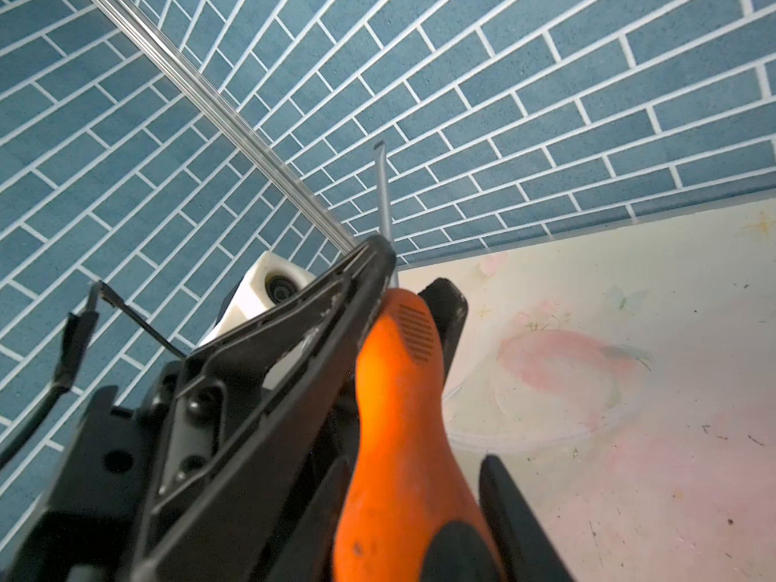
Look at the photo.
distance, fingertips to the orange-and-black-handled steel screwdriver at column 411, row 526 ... 3.6cm
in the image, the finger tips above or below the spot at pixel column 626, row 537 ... above
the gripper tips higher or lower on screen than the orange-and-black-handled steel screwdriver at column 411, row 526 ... higher
